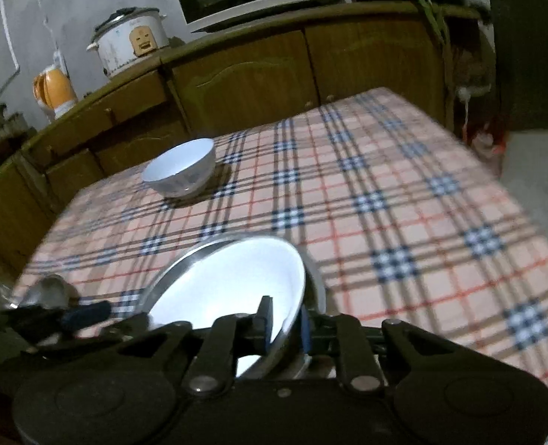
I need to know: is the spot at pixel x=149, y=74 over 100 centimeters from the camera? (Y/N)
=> N
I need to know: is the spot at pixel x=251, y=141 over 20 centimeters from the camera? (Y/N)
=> Y
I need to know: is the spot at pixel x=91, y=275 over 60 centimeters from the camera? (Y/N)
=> N
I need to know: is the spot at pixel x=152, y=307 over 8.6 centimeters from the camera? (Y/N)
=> Y
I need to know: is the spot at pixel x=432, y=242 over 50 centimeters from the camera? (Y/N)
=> N
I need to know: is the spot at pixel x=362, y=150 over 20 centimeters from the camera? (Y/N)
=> Y
